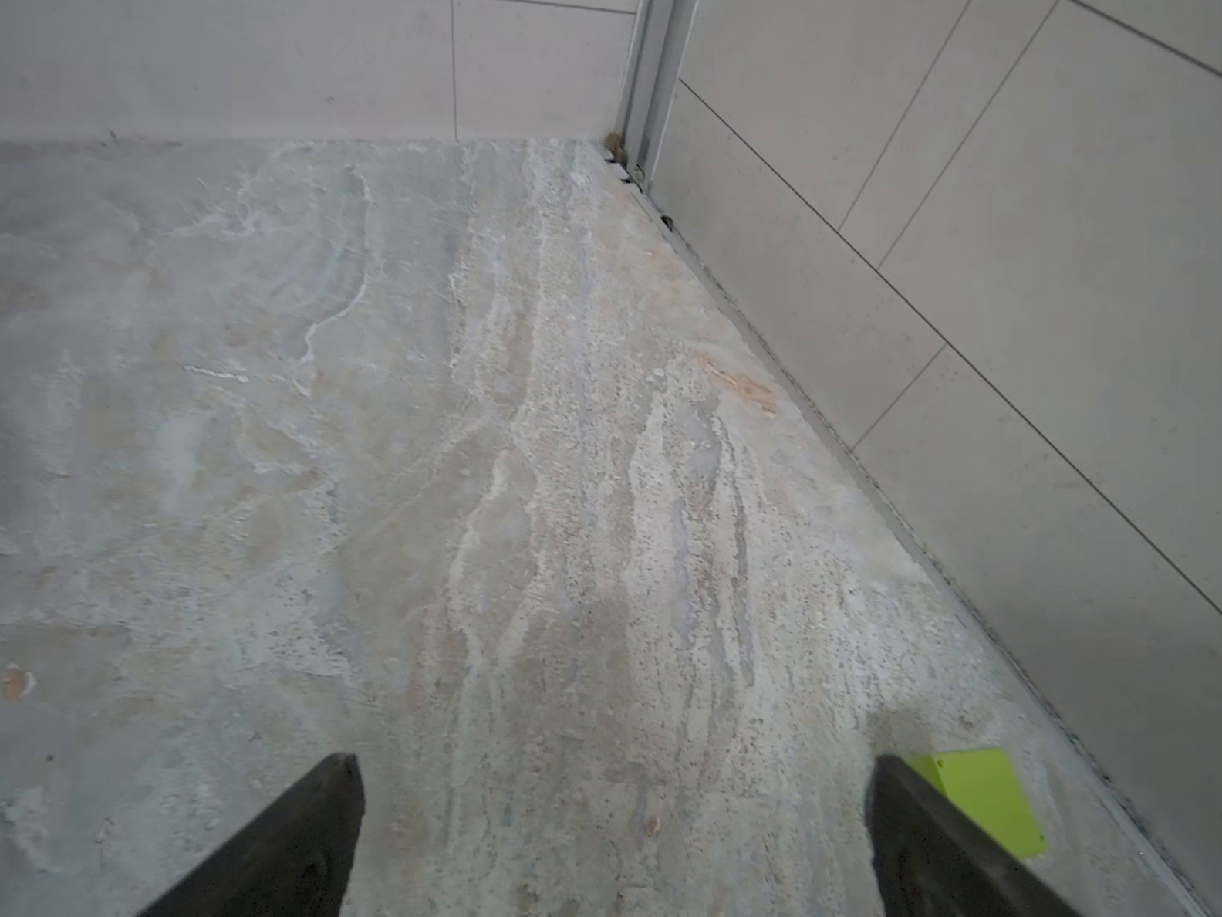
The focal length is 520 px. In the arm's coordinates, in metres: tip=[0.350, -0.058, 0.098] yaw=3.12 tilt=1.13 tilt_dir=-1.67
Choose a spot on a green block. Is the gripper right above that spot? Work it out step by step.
Green block: pixel (974, 776)
Going straight down, the gripper lands at: (546, 843)
Error right in the image ≈ 0.138 m
Error up in the image ≈ 0.015 m
Image right, in the arm's axes = (cos(yaw), sin(yaw)) = (cos(3.12), sin(3.12)) = (-1.000, 0.022)
Image up, in the arm's axes = (-sin(yaw), cos(yaw)) = (-0.022, -1.000)
Move = error right × image right + error up × image up = 0.138 × (-1.000, 0.022) + 0.015 × (-0.022, -1.000) = (-0.138, -0.012) m
Goal = tip + move = (0.350, -0.058) + (-0.138, -0.012) = (0.212, -0.070) m
Length of the move = √((-0.138)² + (-0.012)²) = 0.139 m
Lined up (within 0.02 m)? 0.139 ≥ 0.02, so no
